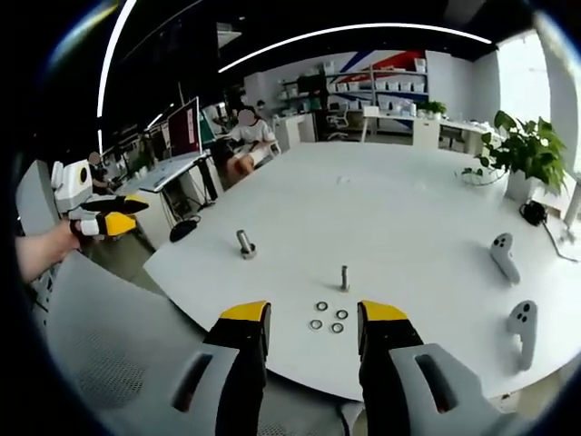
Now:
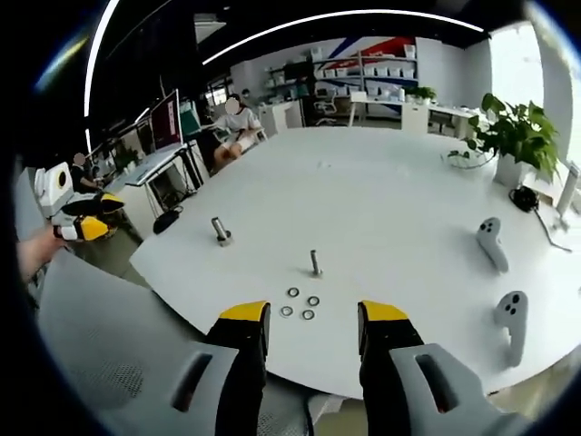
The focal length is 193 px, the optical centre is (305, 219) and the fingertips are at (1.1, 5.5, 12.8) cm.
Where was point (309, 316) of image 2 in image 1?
[339, 329]
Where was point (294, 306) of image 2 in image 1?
[323, 319]
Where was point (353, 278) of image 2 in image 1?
[379, 292]
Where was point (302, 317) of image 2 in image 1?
[332, 330]
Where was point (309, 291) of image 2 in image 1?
[337, 304]
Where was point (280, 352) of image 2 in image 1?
[308, 364]
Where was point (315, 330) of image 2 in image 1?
[344, 342]
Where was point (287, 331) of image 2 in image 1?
[316, 343]
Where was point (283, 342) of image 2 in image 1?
[312, 354]
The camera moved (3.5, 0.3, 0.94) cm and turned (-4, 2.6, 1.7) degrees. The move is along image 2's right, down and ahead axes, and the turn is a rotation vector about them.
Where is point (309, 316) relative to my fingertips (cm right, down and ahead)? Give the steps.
In image 1: (339, 329)
Lens distortion: too large to triangulate
Estimated depth ~ 25.6 cm
Right of the camera ~ 0.7 cm
Down from the camera ~ 14.3 cm
From the fingertips = (right, down, depth) - fingertips = (0.7, 14.3, 25.6) - (1.1, 5.5, 12.8) = (-0.4, 8.8, 12.8) cm
Would the fingertips close on that exact spot? no
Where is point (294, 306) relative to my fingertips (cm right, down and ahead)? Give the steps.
In image 1: (323, 319)
Lens distortion: too large to triangulate
Estimated depth ~ 27.2 cm
Right of the camera ~ -1.6 cm
Down from the camera ~ 13.3 cm
From the fingertips = (right, down, depth) - fingertips = (-1.6, 13.3, 27.2) - (1.1, 5.5, 12.8) = (-2.7, 7.8, 14.4) cm
Would the fingertips close on that exact spot? no
